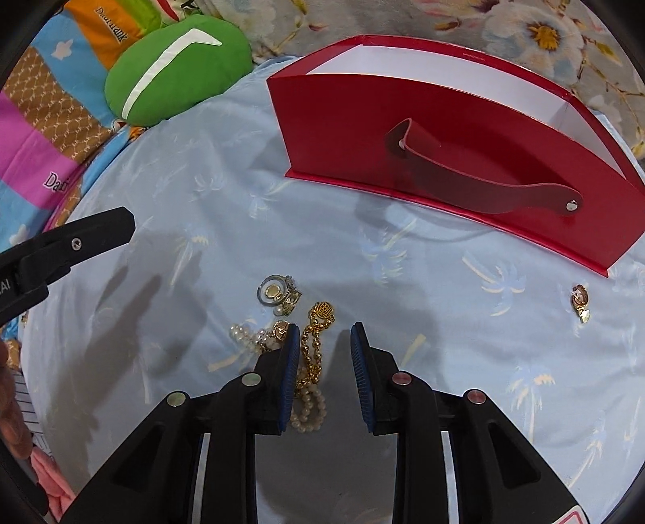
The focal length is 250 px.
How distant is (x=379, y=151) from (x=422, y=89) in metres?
0.06

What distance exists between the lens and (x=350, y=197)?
0.600 feet

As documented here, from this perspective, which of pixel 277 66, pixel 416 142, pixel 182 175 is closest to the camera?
pixel 416 142

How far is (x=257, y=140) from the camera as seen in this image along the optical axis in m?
0.25

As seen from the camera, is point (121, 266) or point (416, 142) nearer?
point (416, 142)

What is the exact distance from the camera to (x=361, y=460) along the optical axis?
9.7 centimetres

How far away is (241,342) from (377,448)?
3.78 inches

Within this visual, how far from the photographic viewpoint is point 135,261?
184mm

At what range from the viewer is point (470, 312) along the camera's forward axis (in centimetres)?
12.8

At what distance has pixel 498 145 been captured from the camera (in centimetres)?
10.8

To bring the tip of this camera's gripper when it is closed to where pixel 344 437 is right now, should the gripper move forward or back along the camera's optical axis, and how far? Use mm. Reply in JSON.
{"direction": "back", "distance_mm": 24}

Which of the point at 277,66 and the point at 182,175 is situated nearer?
the point at 182,175

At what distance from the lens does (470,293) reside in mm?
134

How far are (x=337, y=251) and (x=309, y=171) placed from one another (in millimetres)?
82

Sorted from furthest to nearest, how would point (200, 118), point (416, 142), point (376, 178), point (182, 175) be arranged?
point (200, 118) → point (182, 175) → point (376, 178) → point (416, 142)

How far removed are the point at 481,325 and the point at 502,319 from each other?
0.02 metres

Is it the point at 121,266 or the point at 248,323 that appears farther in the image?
the point at 121,266

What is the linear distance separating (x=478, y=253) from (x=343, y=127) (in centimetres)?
12.5

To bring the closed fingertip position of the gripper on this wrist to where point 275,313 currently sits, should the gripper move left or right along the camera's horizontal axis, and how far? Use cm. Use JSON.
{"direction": "left", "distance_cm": 3.0}

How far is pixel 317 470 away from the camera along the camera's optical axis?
9.7 cm

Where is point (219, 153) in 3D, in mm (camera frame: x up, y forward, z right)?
(136, 249, -121)

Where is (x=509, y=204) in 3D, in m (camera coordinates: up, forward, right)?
(0.038, 0.111, 0.107)

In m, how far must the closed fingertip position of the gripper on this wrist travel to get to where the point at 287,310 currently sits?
0.03

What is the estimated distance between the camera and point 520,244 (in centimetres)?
14.5

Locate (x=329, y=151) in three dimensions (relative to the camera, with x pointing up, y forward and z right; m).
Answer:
(0.089, 0.172, 0.004)

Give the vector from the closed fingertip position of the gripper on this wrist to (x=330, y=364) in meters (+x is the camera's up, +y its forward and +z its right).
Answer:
(-0.013, -0.004, 0.002)

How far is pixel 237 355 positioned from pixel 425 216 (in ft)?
0.51
